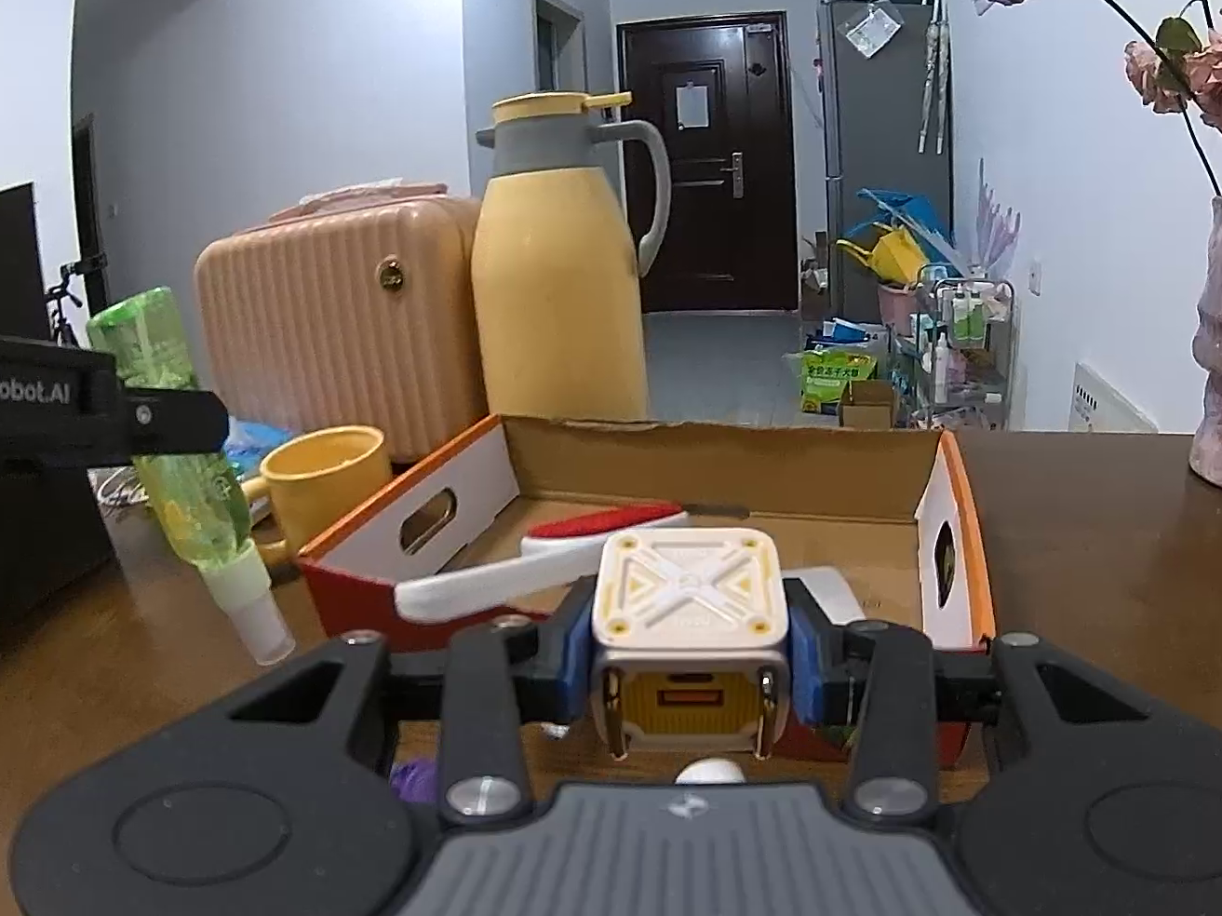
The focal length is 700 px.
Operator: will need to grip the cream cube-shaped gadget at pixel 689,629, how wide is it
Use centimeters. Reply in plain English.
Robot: The true width of the cream cube-shaped gadget at pixel 689,629 is 3.2 cm.
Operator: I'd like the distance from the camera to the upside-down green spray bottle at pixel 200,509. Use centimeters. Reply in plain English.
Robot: The range from the camera to the upside-down green spray bottle at pixel 200,509 is 17.1 cm.
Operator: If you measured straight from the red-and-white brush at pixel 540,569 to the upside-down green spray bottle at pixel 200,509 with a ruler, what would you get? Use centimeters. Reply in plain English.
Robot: From the red-and-white brush at pixel 540,569 to the upside-down green spray bottle at pixel 200,509 it is 15.4 cm.
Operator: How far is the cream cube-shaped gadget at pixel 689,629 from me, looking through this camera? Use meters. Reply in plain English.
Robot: The cream cube-shaped gadget at pixel 689,629 has a depth from the camera of 0.114 m.
